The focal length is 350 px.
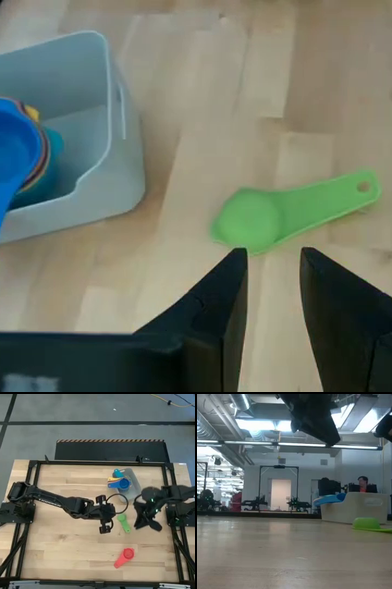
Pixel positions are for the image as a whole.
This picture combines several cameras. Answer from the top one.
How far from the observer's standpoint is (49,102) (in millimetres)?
367

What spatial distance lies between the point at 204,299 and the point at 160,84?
0.330 meters

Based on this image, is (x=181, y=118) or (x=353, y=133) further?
(x=181, y=118)

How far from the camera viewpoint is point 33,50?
1.037 feet

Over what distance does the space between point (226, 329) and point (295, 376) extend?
0.679ft

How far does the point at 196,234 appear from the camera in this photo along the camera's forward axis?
0.961ft

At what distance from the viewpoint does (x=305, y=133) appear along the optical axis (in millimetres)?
305

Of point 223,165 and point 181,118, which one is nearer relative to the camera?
point 223,165

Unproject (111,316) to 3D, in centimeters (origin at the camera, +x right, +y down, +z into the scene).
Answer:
(-6.5, 9.4, 28.3)

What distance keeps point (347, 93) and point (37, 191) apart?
283mm

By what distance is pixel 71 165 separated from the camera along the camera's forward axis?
1.170 ft

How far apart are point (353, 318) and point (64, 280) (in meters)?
0.284

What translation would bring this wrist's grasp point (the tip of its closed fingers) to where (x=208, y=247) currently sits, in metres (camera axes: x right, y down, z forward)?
(-0.013, 0.021, 0.178)

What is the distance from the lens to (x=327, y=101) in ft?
1.025

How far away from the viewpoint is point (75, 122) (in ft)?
1.241

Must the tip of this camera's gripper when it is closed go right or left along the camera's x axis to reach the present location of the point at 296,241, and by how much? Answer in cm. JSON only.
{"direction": "right", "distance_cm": 5.5}

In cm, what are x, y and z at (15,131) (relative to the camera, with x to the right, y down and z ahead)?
(-14.4, -5.2, 30.4)

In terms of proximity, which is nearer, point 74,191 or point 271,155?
point 74,191

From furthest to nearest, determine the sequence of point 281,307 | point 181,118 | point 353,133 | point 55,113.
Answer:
point 55,113 > point 181,118 > point 353,133 > point 281,307

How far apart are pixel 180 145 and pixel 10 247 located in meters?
0.177

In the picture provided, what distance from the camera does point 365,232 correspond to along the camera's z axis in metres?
0.257

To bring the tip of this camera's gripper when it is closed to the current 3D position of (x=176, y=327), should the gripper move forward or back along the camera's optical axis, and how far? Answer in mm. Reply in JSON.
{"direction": "back", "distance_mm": 46}

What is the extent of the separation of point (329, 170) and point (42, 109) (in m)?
0.285

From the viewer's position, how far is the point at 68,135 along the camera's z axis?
0.374 meters

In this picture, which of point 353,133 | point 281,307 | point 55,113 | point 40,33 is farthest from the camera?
point 40,33

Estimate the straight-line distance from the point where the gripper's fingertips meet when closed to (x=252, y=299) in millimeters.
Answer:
164

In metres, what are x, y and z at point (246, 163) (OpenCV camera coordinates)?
(0.045, -0.028, 0.308)
